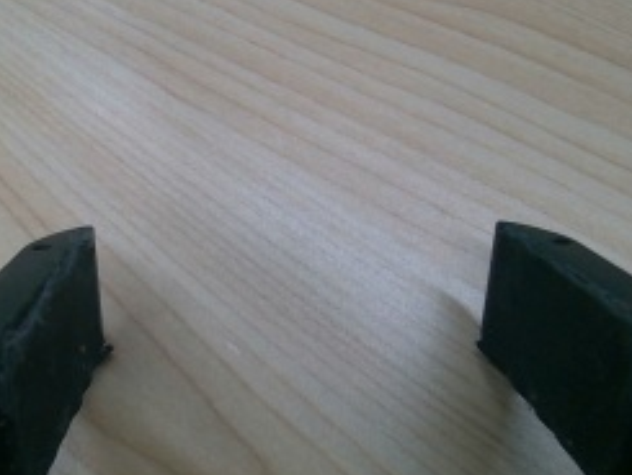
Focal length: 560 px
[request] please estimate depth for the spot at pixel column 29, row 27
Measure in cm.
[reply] About 13.7 cm.
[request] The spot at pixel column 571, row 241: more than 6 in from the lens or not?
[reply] no
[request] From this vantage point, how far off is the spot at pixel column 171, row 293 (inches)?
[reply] 4.3 in from the camera.
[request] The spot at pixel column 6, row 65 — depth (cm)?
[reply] It's 13.0 cm away.
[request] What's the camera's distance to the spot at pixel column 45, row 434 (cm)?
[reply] The depth is 6.6 cm.
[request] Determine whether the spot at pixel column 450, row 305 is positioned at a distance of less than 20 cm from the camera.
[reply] yes
